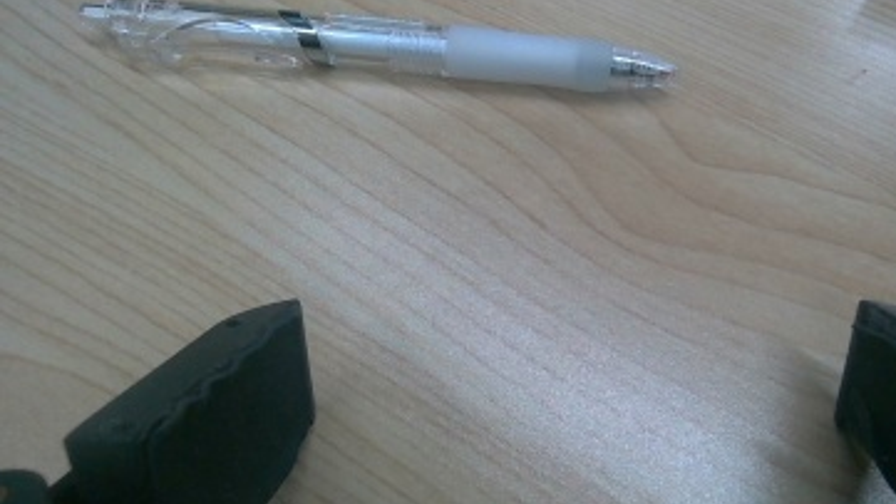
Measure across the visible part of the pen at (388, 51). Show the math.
True size ~ 14.4 cm
Opposite edges: (94, 26), (670, 76)
Size in pixels = sqrt((670 - 94)**2 + (76 - 26)**2) = 578 px
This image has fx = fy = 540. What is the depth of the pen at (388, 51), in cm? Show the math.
Depth = focal length * true size / size in pixels = 540 * 14.4 / 578 = 13.5 cm
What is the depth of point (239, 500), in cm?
6.7
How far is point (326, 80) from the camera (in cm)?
13.4
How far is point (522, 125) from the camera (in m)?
0.127
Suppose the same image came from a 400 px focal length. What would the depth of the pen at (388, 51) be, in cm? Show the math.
Depth = focal length * true size / size in pixels = 400 * 14.4 / 578 = 10.0 cm
